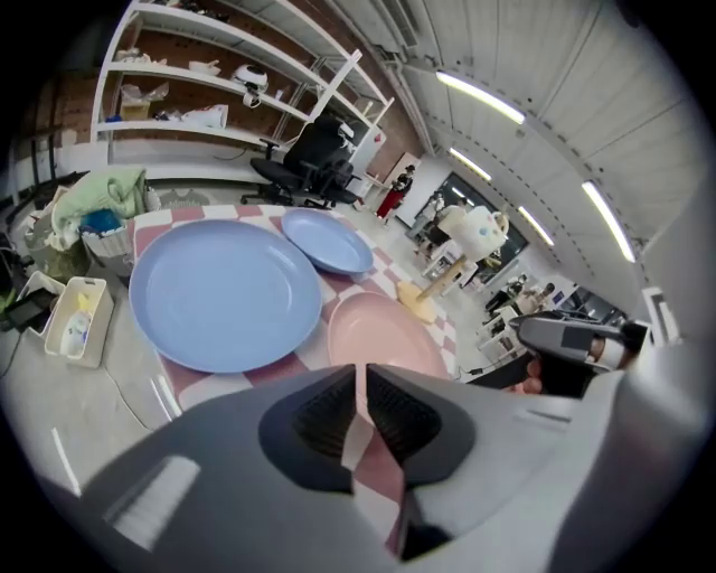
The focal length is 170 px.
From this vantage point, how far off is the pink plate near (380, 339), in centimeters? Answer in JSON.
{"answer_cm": 29.5}
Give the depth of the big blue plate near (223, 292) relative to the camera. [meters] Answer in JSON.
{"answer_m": 0.183}
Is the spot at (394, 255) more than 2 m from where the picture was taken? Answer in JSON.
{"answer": true}
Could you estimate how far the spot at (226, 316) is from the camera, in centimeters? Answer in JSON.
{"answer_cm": 16.8}
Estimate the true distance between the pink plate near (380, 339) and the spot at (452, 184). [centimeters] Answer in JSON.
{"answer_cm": 602.6}
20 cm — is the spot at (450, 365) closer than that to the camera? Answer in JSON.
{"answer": false}
